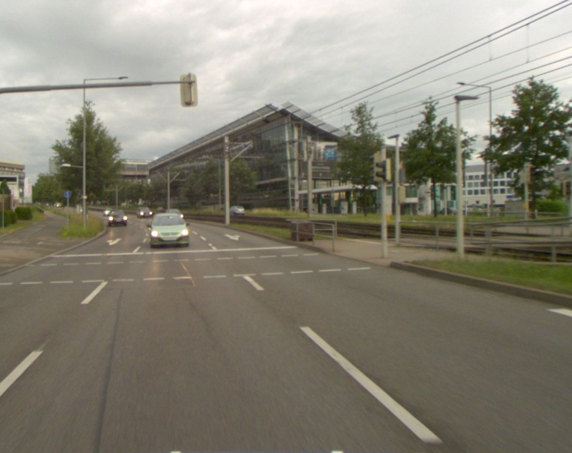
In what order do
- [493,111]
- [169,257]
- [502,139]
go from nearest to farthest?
[169,257], [502,139], [493,111]

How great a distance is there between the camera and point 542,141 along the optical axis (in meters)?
38.7

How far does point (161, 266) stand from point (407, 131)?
39020mm

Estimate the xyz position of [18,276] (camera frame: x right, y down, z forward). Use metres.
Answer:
(-7.40, 1.41, 11.90)

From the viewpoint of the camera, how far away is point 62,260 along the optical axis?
15.9 metres

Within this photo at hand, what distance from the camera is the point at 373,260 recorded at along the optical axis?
47.5 ft

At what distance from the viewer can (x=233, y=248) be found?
65.5 ft

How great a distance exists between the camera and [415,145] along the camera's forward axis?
50413 millimetres

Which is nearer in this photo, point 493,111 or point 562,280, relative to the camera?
point 562,280

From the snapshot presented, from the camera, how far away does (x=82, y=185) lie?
3663 cm

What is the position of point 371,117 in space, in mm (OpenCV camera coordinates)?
(8878, -12458, 58158)

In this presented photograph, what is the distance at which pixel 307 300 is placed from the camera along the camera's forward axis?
8.80m

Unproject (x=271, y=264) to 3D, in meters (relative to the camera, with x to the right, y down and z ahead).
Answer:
(-0.60, 1.10, 14.29)

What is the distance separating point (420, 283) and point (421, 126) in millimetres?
40136

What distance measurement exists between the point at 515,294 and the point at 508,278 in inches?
57.3

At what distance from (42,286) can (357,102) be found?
171 feet

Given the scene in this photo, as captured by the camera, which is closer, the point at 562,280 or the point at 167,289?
the point at 562,280

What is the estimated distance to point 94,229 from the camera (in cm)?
3009

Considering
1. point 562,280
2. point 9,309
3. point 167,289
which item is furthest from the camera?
point 167,289

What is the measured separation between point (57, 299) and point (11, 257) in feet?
30.5

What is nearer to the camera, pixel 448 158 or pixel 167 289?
pixel 167 289

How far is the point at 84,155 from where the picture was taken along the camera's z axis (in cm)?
3509

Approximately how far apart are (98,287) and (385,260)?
807 centimetres
